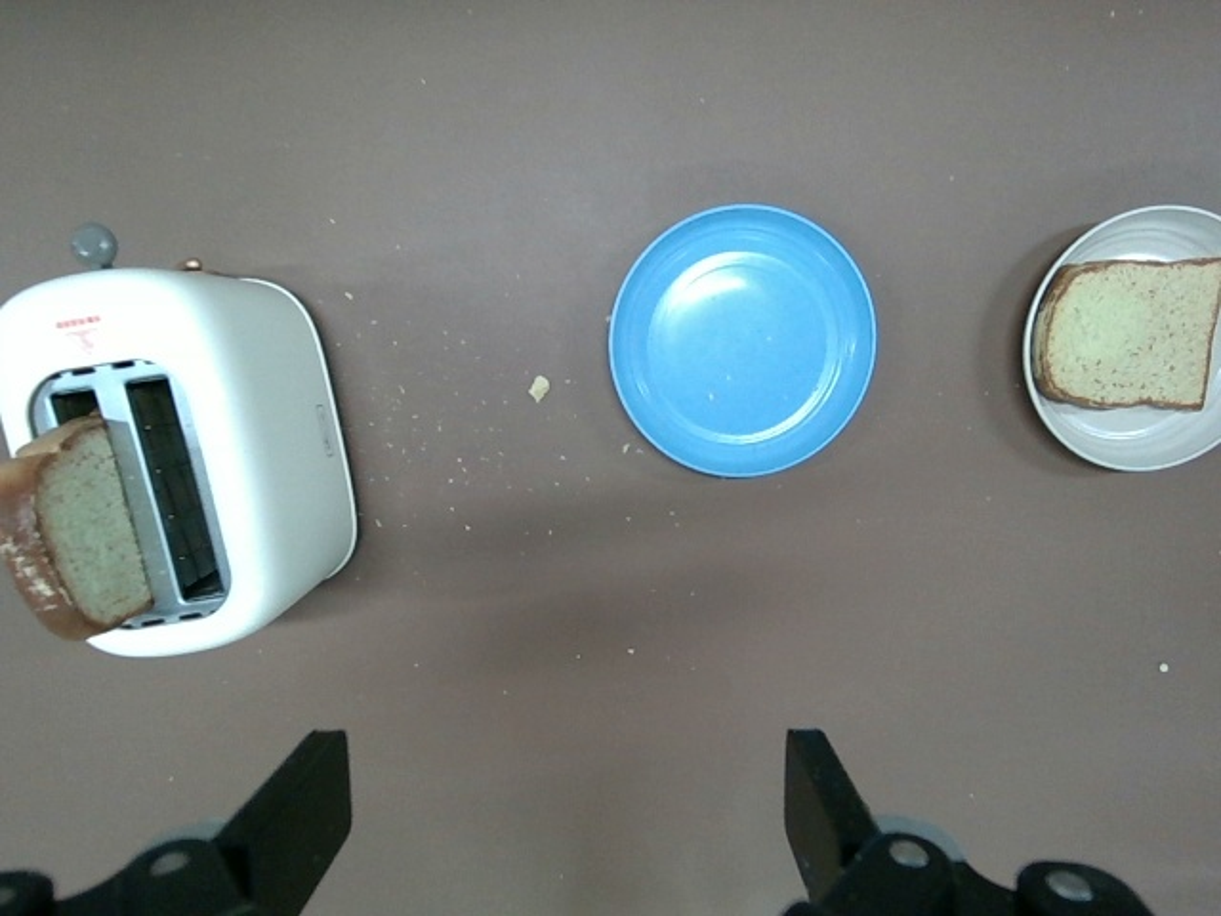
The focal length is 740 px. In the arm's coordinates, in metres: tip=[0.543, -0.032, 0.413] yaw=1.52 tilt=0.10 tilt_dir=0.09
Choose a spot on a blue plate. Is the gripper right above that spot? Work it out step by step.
Blue plate: at (745, 329)
Spot straight below the gripper: (596, 444)
Error right in the image ≈ 0.114 m
Error up in the image ≈ 0.087 m
Image right, in the arm's axes = (cos(yaw), sin(yaw)) = (cos(1.52), sin(1.52)) = (0.051, 0.999)
Image up, in the arm's axes = (-sin(yaw), cos(yaw)) = (-0.999, 0.051)
Move = error right * image right + error up * image up = 0.114 * (0.051, 0.999) + 0.087 * (-0.999, 0.051) = (-0.081, 0.118) m
Target = tip + move = (0.543, -0.032) + (-0.081, 0.118) = (0.462, 0.086) m
Distance to move = sqrt((-0.081)^2 + 0.118^2) = 0.143 m
Lined up (within 0.02 m)? 0.143 >= 0.02, so no
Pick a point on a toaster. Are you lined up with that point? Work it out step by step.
Toaster: at (201, 367)
Spot straight below the gripper: (596, 444)
Error right in the image ≈ -0.213 m
Error up in the image ≈ 0.073 m
Image right, in the arm's axes = (cos(yaw), sin(yaw)) = (cos(1.52), sin(1.52)) = (0.051, 0.999)
Image up, in the arm's axes = (-sin(yaw), cos(yaw)) = (-0.999, 0.051)
Move = error right * image right + error up * image up = -0.213 * (0.051, 0.999) + 0.073 * (-0.999, 0.051) = (-0.084, -0.209) m
Target = tip + move = (0.543, -0.032) + (-0.084, -0.209) = (0.459, -0.241) m
Distance to move = sqrt((-0.084)^2 + (-0.209)^2) = 0.225 m
Lined up (within 0.02 m)? 0.225 >= 0.02, so no
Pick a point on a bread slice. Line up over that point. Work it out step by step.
Bread slice: at (69, 548)
Spot straight below the gripper: (596, 444)
Error right in the image ≈ -0.258 m
Error up in the image ≈ -0.012 m
Image right, in the arm's axes = (cos(yaw), sin(yaw)) = (cos(1.52), sin(1.52)) = (0.051, 0.999)
Image up, in the arm's axes = (-sin(yaw), cos(yaw)) = (-0.999, 0.051)
Move = error right * image right + error up * image up = -0.258 * (0.051, 0.999) + (-0.012) * (-0.999, 0.051) = (-0.001, -0.258) m
Target = tip + move = (0.543, -0.032) + (-0.001, -0.258) = (0.542, -0.290) m
Distance to move = sqrt((-0.001)^2 + (-0.258)^2) = 0.258 m
Lined up already (within 0.02 m)? 0.258 >= 0.02, so no
